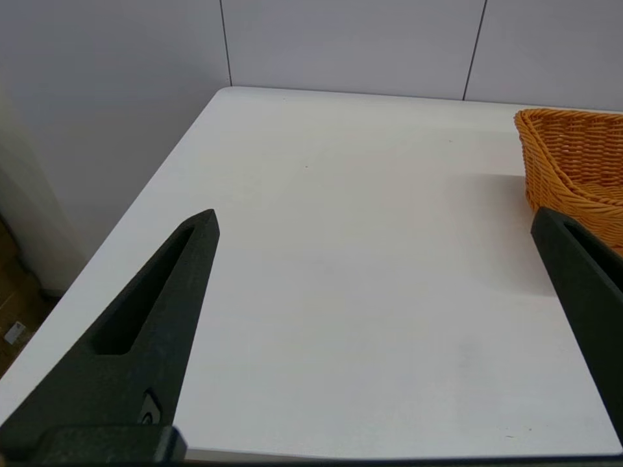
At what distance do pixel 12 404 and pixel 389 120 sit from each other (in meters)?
0.542

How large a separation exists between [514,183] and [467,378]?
30.2 cm

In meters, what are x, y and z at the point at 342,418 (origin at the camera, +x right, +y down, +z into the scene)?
(0.021, 0.125, 0.280)

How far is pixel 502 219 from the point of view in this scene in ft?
1.473

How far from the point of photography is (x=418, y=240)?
421 mm

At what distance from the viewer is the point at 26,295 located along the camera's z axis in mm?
1152

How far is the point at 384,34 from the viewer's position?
0.637 meters

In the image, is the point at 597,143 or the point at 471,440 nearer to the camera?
the point at 471,440

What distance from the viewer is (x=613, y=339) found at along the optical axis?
0.080m

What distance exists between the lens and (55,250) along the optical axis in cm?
108.7

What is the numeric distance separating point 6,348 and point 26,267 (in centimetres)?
20.8

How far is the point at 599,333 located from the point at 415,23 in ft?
2.110

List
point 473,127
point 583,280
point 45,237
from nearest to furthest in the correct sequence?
point 583,280 → point 473,127 → point 45,237

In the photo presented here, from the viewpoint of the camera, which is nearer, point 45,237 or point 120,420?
point 120,420

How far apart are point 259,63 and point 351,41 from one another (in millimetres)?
153

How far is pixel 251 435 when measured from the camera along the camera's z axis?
0.273 m

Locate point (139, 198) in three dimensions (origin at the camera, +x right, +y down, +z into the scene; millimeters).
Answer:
(-182, -37, 469)

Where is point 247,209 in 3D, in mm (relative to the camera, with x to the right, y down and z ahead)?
(-67, -25, 457)

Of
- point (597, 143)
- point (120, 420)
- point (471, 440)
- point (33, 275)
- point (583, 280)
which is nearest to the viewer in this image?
point (120, 420)

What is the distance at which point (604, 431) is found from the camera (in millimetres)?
268

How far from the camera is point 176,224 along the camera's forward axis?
43.4 centimetres

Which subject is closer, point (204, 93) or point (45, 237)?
point (204, 93)
